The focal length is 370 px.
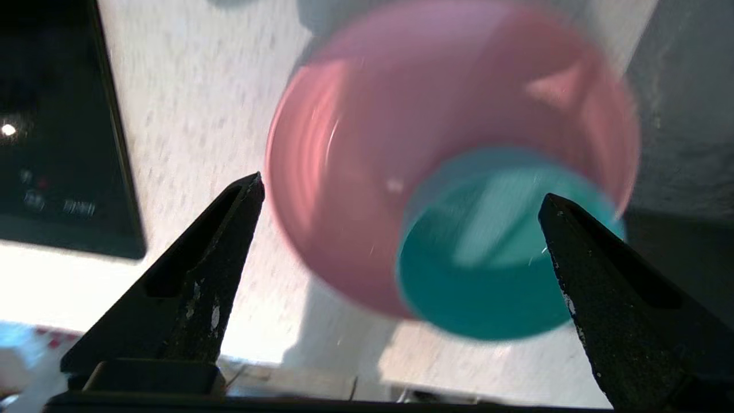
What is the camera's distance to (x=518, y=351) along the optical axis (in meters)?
0.300

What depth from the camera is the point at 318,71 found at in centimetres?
18.4

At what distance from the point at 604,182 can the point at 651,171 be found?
310mm

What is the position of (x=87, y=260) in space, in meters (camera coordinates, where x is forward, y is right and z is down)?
(0.287, -0.218, 0.036)

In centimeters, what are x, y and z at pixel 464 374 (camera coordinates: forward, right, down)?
(31.8, 8.1, 13.7)

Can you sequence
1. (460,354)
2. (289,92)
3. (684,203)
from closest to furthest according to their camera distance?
(289,92)
(460,354)
(684,203)

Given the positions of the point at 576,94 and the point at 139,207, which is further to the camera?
the point at 139,207

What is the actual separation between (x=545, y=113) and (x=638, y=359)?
0.487 feet

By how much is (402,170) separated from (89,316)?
30.4 centimetres

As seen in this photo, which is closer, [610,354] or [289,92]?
[610,354]

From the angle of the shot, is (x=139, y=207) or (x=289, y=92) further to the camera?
(x=139, y=207)

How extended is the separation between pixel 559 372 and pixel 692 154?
313 millimetres

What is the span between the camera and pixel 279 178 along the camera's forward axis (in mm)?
205

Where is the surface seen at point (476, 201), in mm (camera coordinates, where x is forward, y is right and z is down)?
(223, 64, -7)

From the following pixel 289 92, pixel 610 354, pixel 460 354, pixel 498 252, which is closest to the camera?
pixel 610 354

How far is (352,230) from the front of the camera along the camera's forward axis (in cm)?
24.1

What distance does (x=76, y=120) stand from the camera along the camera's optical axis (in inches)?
8.80

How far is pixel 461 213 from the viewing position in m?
0.228

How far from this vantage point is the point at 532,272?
0.233m

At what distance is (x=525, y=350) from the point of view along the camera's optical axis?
0.300m

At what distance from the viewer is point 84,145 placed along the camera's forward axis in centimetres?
23.3

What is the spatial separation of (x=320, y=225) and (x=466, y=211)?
9.0 cm

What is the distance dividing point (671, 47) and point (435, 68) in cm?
34.0
